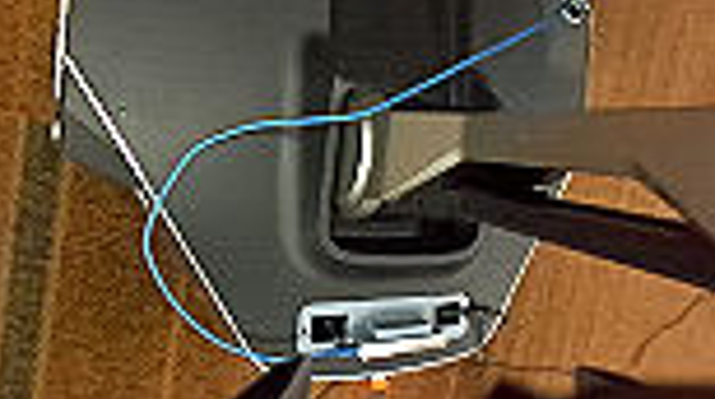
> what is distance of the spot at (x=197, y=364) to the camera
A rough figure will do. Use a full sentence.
Measured from the camera, the spot at (x=197, y=364) is 29 in away.
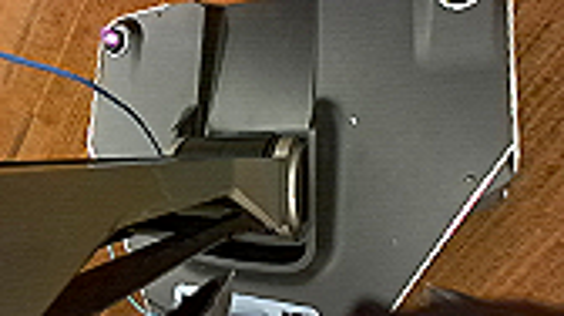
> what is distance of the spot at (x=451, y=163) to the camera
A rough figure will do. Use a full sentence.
Measured from the camera, the spot at (x=451, y=163) is 14 in away.
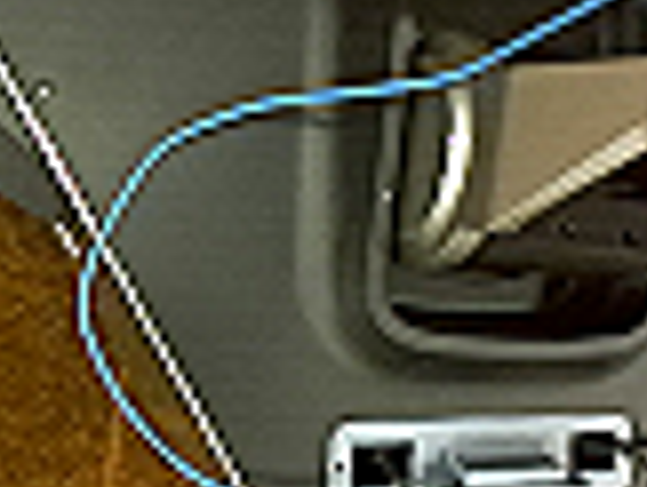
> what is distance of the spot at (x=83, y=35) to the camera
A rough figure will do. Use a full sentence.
Measured from the camera, the spot at (x=83, y=35) is 15 in away.
